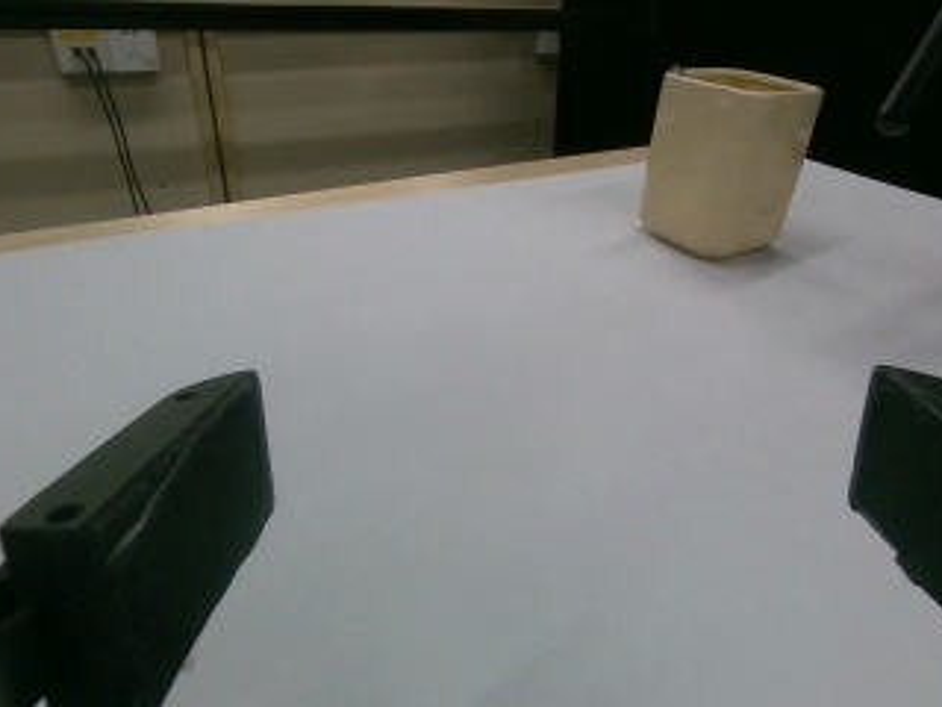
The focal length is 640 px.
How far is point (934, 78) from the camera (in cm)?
31.0
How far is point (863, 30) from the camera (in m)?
0.93
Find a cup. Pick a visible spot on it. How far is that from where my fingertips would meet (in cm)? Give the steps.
Where the fingertips would meet: pixel (552, 396), depth ≈ 11.4 cm
Cup: pixel (734, 125), depth ≈ 37.9 cm
Ahead = object depth − fingertip depth = 37.9 − 11.4 = 26.5 cm
Right of the fingertips ≈ 13.1 cm
Down from the fingertips ≈ -14.4 cm
Distance = √(ahead² + right² + down²) = √(26.5² + 13.1² + (-14.4)²) = 32.9 cm
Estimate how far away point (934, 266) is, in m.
0.45
